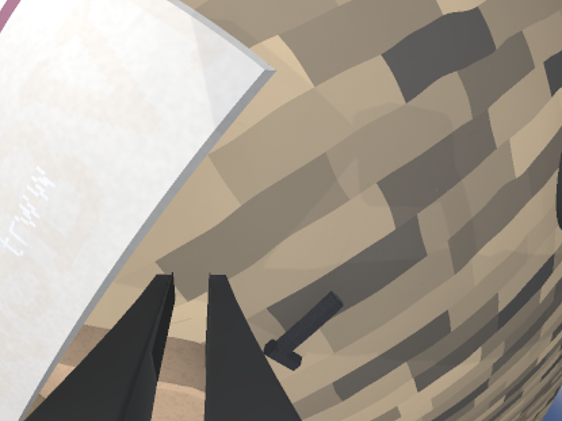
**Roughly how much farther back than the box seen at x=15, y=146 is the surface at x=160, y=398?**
11 cm

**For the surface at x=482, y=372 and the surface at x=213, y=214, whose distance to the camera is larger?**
the surface at x=482, y=372

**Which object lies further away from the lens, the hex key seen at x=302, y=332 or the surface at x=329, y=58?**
the hex key seen at x=302, y=332

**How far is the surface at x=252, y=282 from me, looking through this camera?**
12 cm

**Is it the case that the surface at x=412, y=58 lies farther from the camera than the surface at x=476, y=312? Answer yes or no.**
no

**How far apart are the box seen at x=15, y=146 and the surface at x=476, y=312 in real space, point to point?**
22 cm

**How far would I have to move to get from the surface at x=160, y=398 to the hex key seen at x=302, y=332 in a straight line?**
9 cm

